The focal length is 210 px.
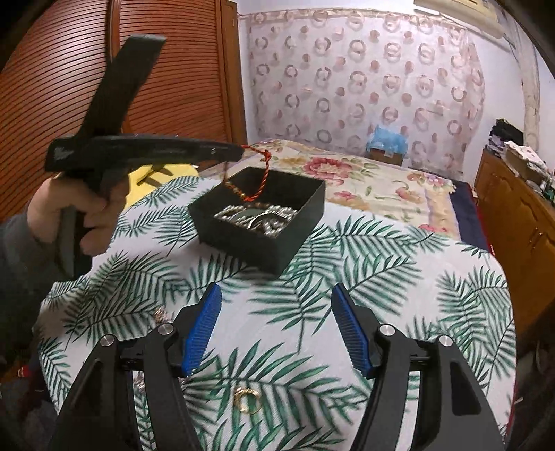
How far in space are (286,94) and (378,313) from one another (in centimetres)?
218.3

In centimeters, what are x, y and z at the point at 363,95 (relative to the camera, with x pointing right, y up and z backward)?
(77.6, 123.9, -151.1)

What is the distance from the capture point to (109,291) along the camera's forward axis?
21.1cm

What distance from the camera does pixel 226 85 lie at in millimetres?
1070

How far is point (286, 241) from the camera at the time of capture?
0.686 ft

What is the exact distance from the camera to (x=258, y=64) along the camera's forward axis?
168.3 cm

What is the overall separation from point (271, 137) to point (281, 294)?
226.6 cm

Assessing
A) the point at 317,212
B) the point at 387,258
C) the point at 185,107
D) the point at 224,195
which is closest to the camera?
the point at 387,258

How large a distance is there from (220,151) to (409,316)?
0.24m

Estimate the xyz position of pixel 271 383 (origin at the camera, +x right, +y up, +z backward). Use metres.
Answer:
(-0.004, -0.118, -0.139)

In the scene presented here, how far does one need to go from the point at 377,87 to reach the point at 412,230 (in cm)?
185.2

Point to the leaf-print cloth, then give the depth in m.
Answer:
(399, 278), 0.206 m

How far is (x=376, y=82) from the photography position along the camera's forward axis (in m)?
1.37

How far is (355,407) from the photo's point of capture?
115 millimetres

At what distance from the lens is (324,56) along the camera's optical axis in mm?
1401

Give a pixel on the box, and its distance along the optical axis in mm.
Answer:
(278, 239), 191 mm

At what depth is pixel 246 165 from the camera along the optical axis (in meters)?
1.10

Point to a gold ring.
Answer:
(247, 401)

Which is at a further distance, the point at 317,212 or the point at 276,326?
the point at 317,212

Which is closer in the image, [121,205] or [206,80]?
[121,205]
